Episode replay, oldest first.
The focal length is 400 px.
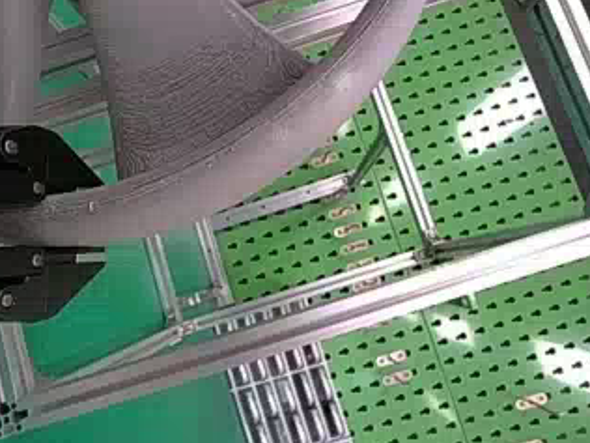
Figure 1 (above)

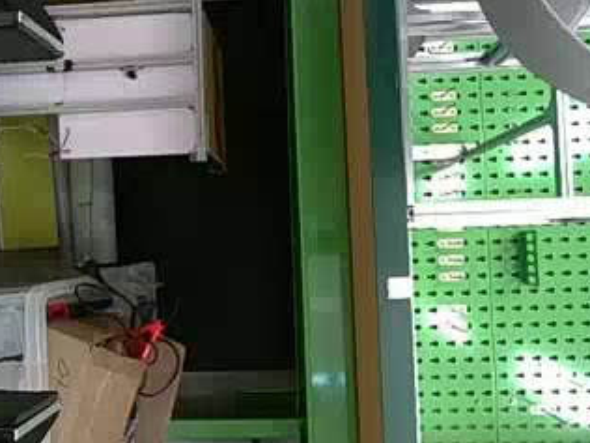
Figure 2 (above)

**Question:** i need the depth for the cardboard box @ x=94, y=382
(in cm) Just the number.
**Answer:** 64.4

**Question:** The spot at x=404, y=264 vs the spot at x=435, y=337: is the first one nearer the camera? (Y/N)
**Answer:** Y.

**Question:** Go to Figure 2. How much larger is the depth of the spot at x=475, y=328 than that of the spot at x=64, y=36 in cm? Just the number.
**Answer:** 36.3

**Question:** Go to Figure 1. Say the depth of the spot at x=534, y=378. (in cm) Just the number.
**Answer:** 106.4

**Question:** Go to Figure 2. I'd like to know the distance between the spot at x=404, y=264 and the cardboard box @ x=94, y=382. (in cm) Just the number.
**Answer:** 56.3

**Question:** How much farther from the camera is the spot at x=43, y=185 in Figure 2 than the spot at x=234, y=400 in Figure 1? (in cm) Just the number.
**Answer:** 18.0

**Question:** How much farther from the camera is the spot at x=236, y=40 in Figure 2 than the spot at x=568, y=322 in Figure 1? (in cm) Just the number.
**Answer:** 22.9

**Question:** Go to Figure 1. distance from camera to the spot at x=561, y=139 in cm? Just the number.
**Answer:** 115.5

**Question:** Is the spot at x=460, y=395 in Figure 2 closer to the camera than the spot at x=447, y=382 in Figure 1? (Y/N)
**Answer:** N.

